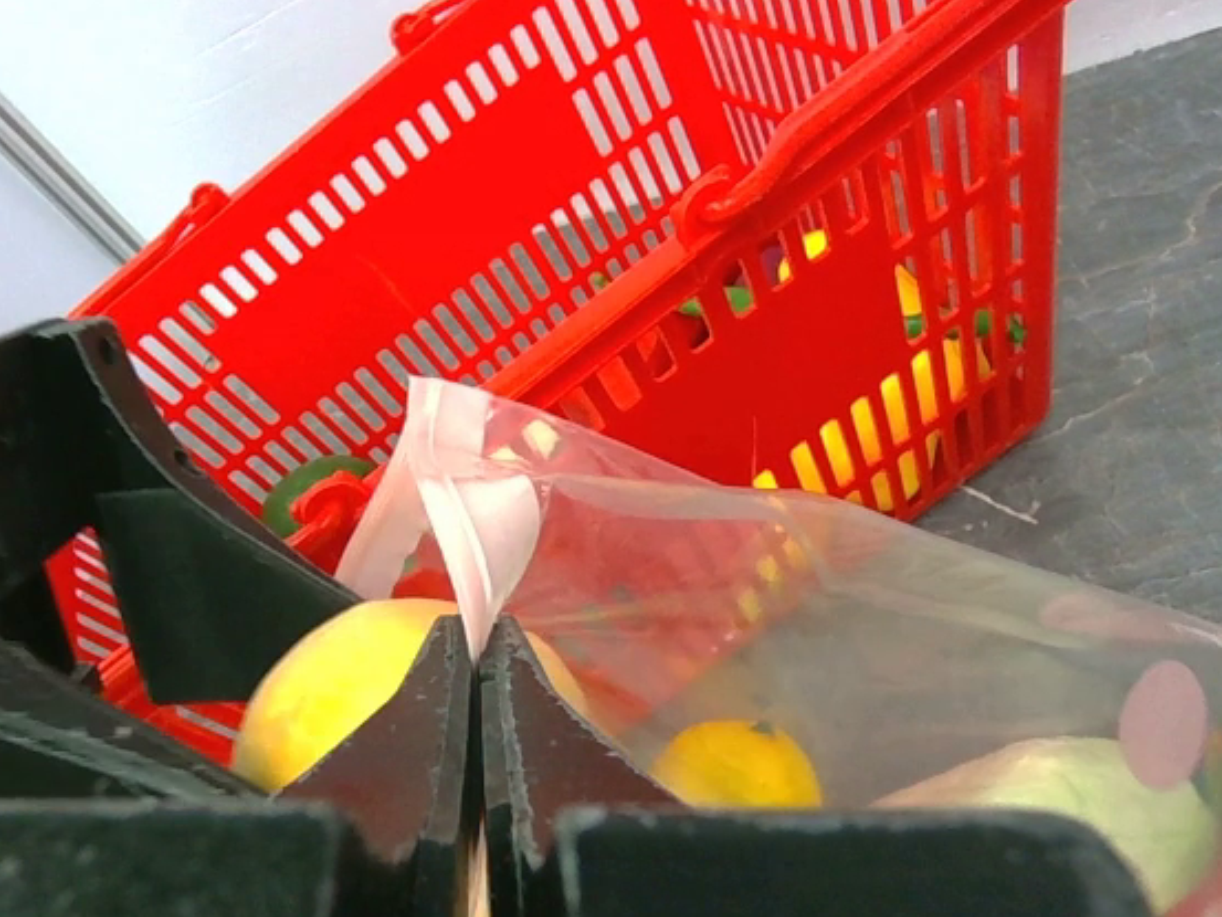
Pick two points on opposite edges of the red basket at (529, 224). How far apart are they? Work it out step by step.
Physical size ≈ 43.8 cm
Opposite edges: (142, 255), (1052, 255)
Apparent size = 1052 - 142 = 910 px
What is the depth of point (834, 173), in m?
0.282
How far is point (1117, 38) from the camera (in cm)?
56.7
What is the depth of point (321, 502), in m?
0.289
